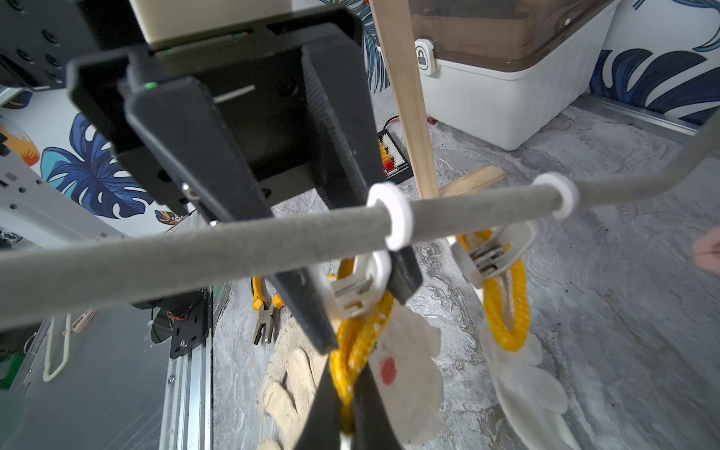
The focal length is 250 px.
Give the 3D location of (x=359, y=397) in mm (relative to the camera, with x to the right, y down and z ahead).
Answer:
(3, 46, 69)

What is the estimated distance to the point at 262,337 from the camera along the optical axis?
1.313ft

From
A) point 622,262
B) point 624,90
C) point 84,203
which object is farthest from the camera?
point 84,203

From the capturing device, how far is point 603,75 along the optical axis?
39.6 cm

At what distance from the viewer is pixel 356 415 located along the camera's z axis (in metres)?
0.07

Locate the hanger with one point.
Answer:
(234, 249)

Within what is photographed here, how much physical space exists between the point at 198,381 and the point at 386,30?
513mm

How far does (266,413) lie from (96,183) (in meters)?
0.64

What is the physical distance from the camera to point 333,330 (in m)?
0.08

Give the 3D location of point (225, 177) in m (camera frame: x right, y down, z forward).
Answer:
(-0.034, -0.011, 0.071)

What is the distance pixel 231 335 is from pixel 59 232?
10.20 inches

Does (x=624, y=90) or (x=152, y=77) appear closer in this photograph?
(x=152, y=77)

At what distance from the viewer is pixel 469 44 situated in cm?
34.8

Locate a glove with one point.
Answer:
(412, 389)

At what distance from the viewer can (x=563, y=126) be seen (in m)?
0.39

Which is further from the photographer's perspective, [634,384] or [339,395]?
[634,384]

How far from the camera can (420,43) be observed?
395 millimetres

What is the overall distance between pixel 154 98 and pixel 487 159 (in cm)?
45.1

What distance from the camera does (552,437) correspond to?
0.722 feet
